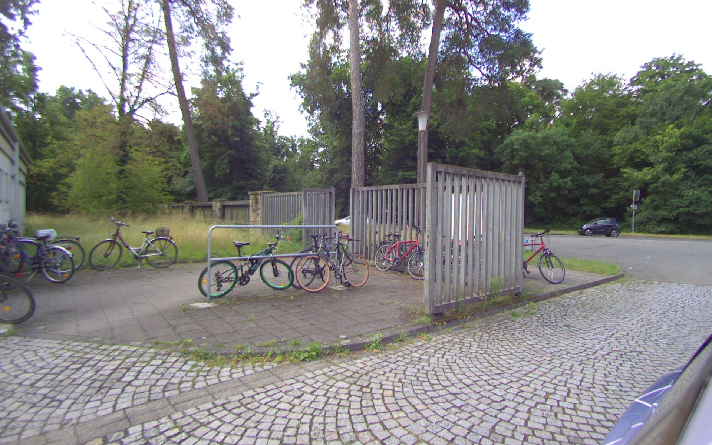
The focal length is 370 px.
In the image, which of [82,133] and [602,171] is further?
[602,171]

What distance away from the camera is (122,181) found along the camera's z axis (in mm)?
22944

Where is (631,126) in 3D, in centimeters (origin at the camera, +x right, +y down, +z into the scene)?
(3004, -948, 3946)

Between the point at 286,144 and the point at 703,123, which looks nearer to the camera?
the point at 703,123

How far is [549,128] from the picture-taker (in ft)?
127

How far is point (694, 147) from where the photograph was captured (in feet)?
117

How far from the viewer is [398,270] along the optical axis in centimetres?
940

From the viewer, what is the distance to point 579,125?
48145 millimetres

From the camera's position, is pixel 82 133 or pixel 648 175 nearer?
pixel 82 133

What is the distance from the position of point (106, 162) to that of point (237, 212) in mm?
11102

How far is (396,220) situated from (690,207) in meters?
38.4

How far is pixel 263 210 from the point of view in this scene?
15.7 m

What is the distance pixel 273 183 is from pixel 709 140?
1790 inches

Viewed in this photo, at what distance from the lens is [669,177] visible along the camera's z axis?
35.4 metres

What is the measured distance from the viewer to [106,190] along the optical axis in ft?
76.9

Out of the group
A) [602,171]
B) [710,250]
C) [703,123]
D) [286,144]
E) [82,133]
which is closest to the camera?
[710,250]

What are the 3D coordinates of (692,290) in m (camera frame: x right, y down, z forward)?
(7.73, 1.57, 8.33)

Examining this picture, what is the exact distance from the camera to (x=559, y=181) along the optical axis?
37.8m

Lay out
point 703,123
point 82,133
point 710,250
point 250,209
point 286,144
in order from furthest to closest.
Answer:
1. point 286,144
2. point 703,123
3. point 82,133
4. point 710,250
5. point 250,209

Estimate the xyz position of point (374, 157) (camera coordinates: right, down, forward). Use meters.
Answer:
(2.80, -6.97, 43.66)

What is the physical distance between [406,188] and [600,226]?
2835 centimetres

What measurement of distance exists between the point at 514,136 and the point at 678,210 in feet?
53.4

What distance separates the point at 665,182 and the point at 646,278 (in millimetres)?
33829
